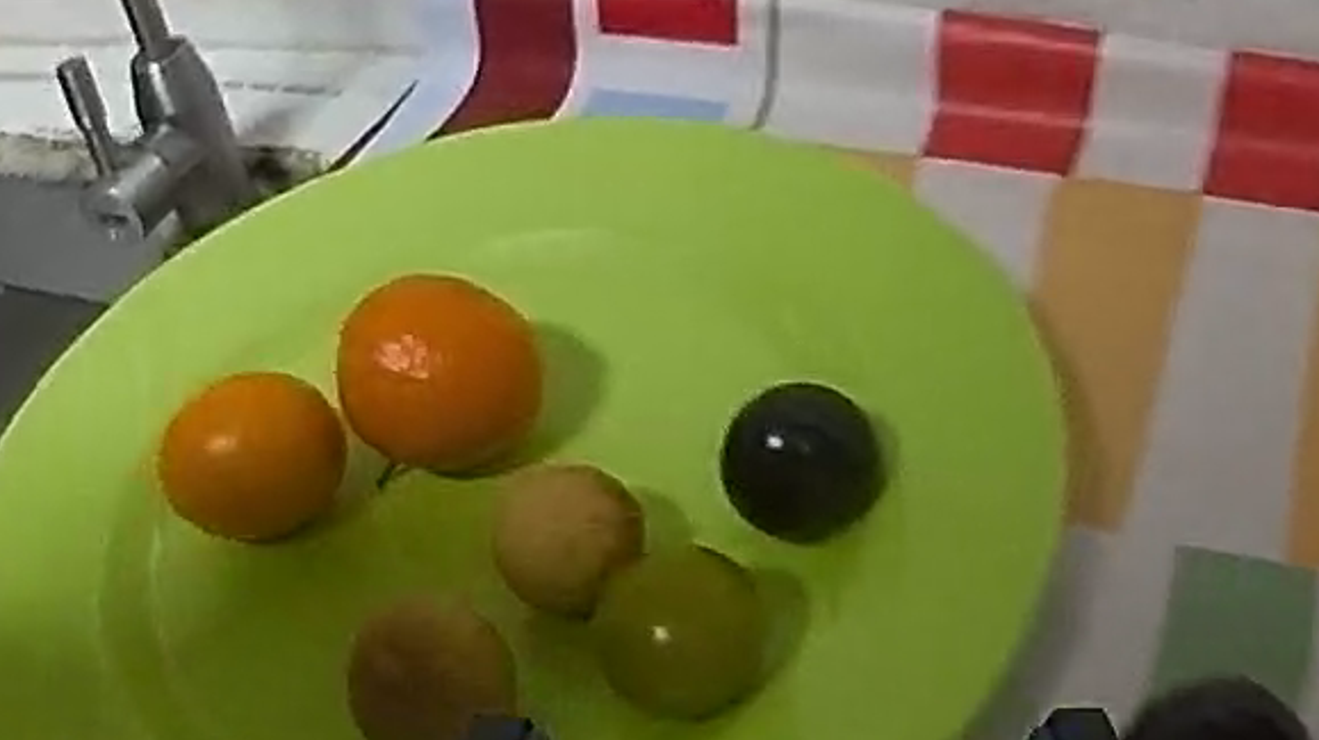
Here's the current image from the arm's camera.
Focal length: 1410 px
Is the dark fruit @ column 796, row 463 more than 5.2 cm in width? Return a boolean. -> False
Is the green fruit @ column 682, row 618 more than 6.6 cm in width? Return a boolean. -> False
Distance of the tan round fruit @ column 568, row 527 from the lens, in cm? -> 23.4 cm.
